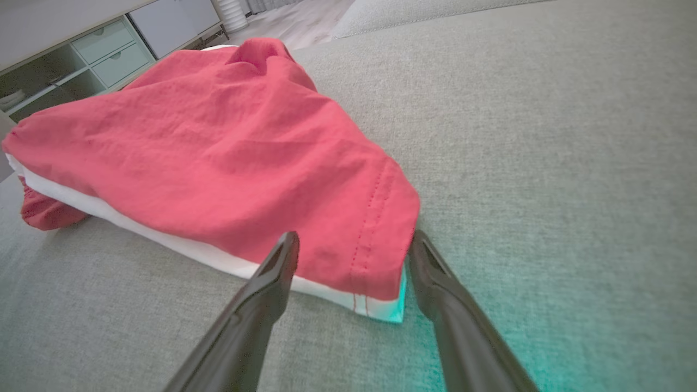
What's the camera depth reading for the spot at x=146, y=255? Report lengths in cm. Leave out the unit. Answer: 15.7
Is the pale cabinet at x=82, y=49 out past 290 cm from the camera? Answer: No
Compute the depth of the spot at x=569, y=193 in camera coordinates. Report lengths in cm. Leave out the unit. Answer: 10.9
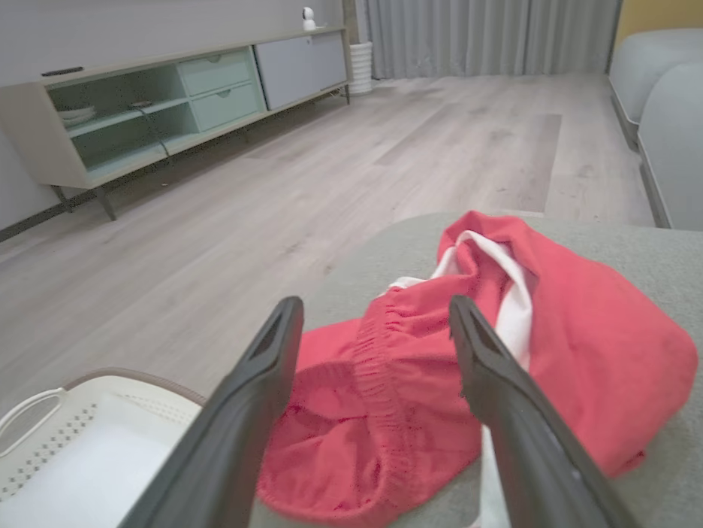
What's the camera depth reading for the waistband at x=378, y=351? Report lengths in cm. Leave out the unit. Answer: 16.3
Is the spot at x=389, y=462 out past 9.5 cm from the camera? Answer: Yes
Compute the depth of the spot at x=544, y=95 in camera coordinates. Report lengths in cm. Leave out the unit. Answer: 233.8
